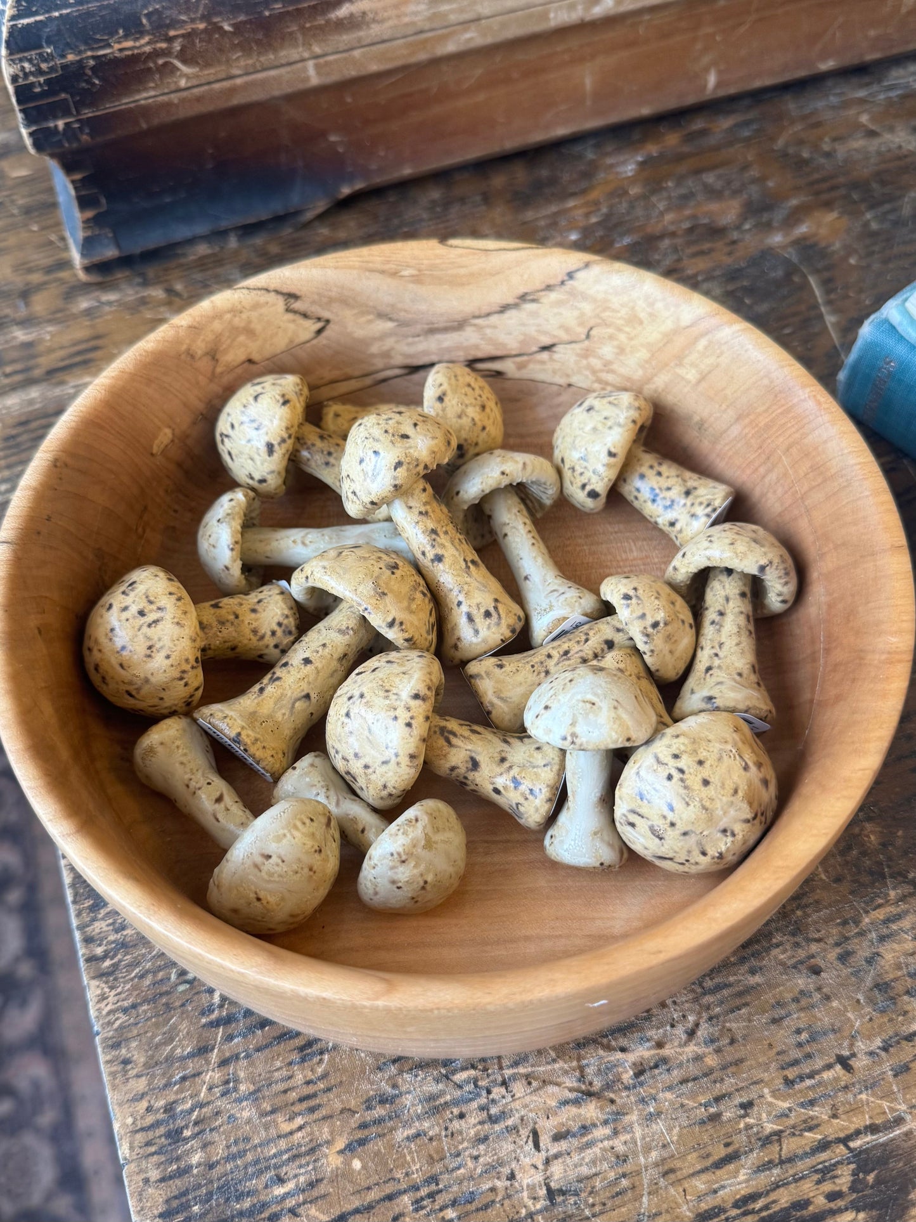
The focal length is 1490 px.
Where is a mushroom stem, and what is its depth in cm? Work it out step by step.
Location: (454, 577)
Endpoints: (408, 489), (491, 650)
Span in the image = sqrt((491 - 408)**2 + (650 - 489)**2) = 181 px
Real span ~ 5.2 cm
Distance from the camera = focal length * real span / span in the image = 1490 * 5.2 / 181 = 42.8 cm
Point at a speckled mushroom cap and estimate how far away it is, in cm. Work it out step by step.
Location: (696, 794)
Endpoints: (634, 851), (757, 741)
Span in the image = sqrt((757 - 634)**2 + (851 - 741)**2) = 165 px
Real span ~ 4.1 cm
Distance from the camera = focal length * real span / span in the image = 1490 * 4.1 / 165 = 37.0 cm
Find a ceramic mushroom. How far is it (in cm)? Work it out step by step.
Location: (426, 526)
Endpoints: (367, 416), (492, 650)
Span in the image = sqrt((492 - 367)**2 + (650 - 416)**2) = 265 px
Real span ~ 7.6 cm
Distance from the camera = focal length * real span / span in the image = 1490 * 7.6 / 265 = 42.7 cm
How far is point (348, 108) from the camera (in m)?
0.539
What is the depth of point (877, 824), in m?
0.428
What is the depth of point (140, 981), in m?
0.410
